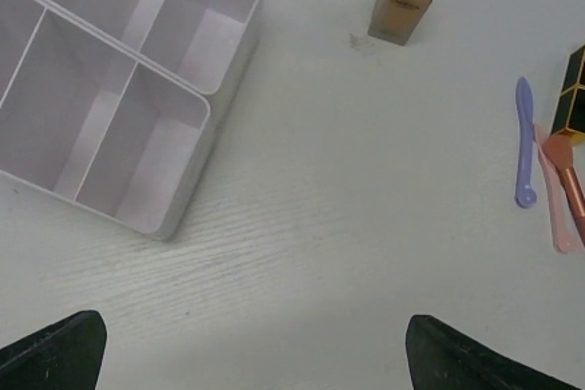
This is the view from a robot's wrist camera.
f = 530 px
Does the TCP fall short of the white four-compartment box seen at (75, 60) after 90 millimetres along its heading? Yes
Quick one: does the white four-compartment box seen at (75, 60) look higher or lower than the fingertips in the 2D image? Higher
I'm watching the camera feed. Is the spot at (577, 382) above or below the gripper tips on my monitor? Below
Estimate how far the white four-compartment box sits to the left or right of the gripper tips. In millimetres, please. Left by 124 millimetres
